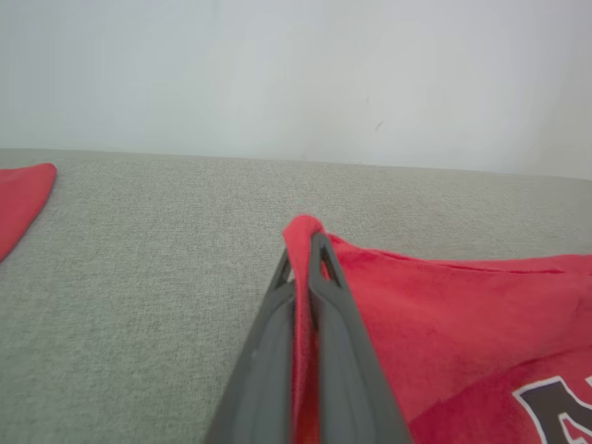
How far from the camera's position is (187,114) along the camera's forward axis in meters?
0.41

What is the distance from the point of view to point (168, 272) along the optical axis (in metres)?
0.17

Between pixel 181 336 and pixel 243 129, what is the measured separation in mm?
359

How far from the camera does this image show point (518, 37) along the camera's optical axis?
1.446 ft

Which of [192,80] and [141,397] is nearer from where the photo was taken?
[141,397]

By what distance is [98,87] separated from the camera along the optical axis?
0.37 meters

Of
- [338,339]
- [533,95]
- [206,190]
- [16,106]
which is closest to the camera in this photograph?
[338,339]

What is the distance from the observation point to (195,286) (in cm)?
16.3

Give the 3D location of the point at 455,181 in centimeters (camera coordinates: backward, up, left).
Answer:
(-34.8, 4.8, -18.8)

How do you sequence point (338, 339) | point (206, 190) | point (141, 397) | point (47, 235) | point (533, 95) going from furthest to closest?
1. point (533, 95)
2. point (206, 190)
3. point (47, 235)
4. point (141, 397)
5. point (338, 339)

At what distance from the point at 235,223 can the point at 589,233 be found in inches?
14.15

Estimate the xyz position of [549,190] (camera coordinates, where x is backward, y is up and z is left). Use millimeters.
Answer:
(-387, 43, -341)

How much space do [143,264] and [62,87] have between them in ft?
1.12

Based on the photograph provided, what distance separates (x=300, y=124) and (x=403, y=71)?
17.5 cm

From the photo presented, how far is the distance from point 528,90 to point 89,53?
0.68 metres

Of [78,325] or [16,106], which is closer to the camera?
[78,325]

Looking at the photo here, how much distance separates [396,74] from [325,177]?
258 mm

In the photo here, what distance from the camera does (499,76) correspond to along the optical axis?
1.557 ft

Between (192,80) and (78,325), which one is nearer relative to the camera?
(78,325)

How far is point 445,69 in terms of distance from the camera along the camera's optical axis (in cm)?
45.2

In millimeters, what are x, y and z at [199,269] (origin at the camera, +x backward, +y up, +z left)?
(-172, -27, 55)

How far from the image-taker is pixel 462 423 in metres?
0.12

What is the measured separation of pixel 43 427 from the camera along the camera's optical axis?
105 mm
